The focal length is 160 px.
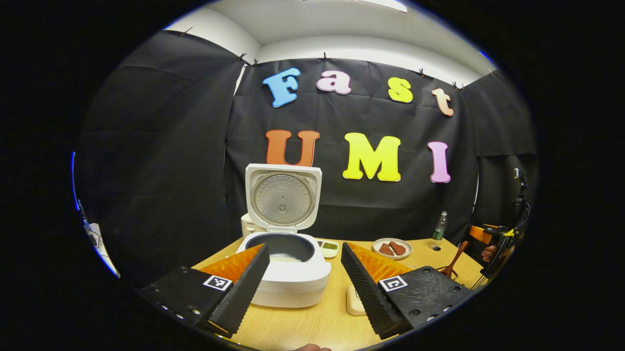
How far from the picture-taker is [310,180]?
0.47m

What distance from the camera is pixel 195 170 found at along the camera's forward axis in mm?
691

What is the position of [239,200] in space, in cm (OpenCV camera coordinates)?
(-47.2, 16.9, 91.5)

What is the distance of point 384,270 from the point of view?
82mm

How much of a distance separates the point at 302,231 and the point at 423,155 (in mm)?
927

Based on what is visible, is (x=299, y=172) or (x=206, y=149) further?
(x=206, y=149)

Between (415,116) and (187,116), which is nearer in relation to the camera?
(187,116)

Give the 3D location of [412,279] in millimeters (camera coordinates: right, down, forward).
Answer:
(58, 67, 57)

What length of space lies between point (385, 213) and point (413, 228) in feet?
0.81

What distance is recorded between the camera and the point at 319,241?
69.3cm

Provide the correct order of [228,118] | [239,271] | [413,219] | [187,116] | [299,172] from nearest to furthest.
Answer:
[239,271] → [299,172] → [187,116] → [413,219] → [228,118]

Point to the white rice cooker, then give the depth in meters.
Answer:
(288,280), 0.229 meters

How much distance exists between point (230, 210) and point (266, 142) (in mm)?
568

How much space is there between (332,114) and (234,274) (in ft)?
3.21

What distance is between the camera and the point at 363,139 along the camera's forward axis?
863 millimetres

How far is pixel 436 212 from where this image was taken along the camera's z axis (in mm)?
761

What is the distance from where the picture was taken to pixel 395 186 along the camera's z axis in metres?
0.82

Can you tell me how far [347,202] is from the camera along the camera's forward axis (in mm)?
854

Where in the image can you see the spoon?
(455, 261)

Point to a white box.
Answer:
(352, 302)
